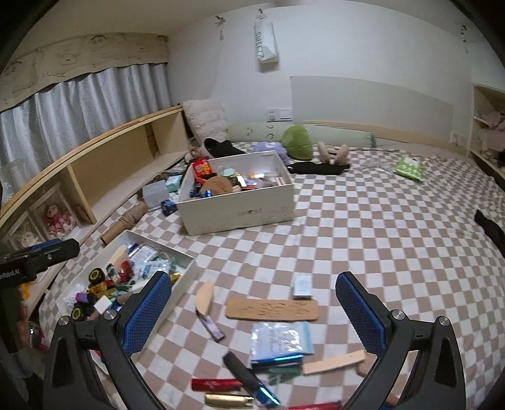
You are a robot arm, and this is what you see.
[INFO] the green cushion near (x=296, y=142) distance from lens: 80.7 centimeters.
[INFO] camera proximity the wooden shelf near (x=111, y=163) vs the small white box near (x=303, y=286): The small white box.
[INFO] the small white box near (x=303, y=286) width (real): 3.6 centimeters.
